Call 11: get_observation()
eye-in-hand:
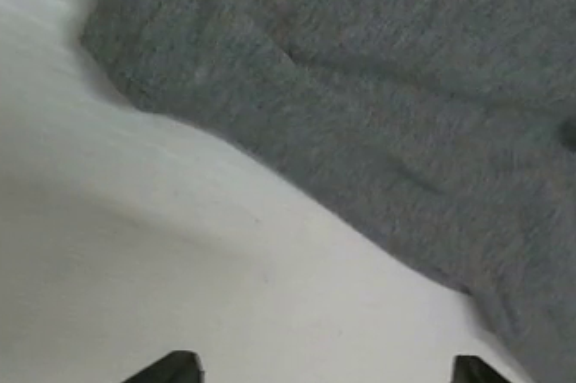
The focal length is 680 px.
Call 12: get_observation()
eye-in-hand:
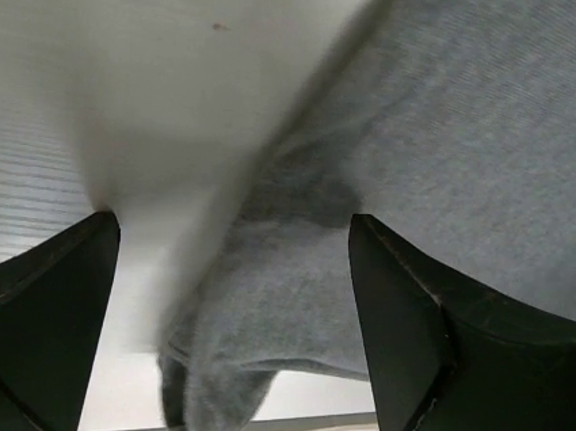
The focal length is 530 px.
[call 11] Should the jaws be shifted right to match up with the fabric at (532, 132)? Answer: Yes
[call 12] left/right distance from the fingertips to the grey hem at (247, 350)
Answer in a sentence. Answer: I'd say 0.4 cm right.
